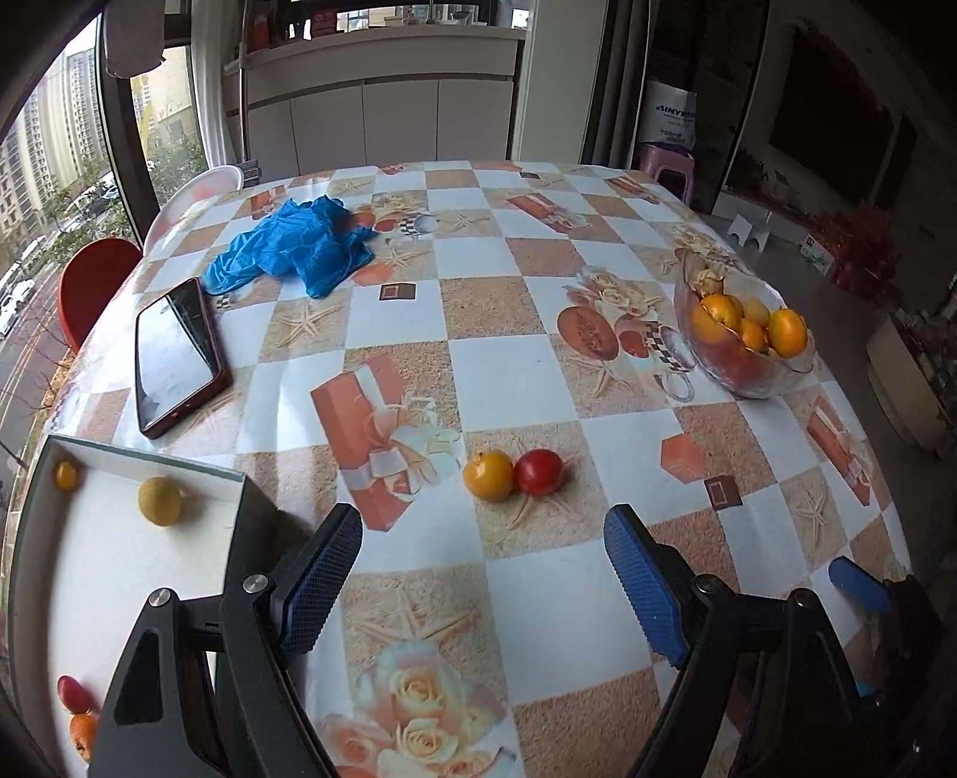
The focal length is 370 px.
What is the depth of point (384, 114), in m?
1.027
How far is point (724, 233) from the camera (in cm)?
173.6
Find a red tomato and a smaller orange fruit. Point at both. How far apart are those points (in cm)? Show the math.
Red tomato: pixel (539, 468), depth ≈ 15.7 cm
Smaller orange fruit: pixel (490, 474), depth ≈ 15.3 cm
Offset in the image plane ≈ 2.2 cm
Depth offset = 15.7 - 15.3 = 0.4 cm
Total distance = √(offset in the image plane² + depth offset²) = √(2.2² + 0.4²) = 2.2 cm
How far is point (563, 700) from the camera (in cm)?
11.3
